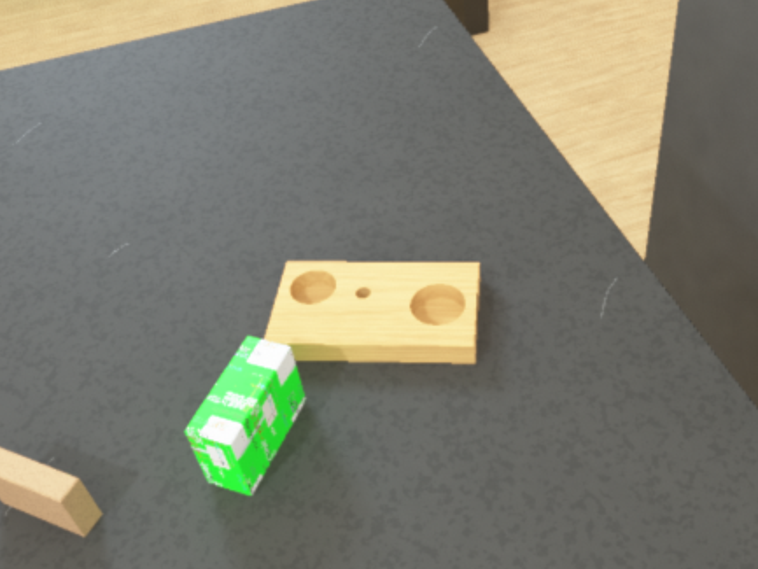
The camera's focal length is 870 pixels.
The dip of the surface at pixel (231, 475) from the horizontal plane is 90 degrees.
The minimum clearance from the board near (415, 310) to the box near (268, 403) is 2.3 centimeters.
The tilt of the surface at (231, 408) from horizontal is 0 degrees.
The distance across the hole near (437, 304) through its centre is 3.6 centimeters.
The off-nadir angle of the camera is 44 degrees.
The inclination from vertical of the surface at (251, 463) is 0 degrees.
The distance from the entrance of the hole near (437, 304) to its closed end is 1.5 centimeters.
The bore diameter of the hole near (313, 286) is 3.1 centimeters.
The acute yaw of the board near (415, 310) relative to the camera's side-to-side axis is 7 degrees.
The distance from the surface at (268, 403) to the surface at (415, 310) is 12.7 centimeters.
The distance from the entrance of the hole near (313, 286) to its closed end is 1.4 centimeters.
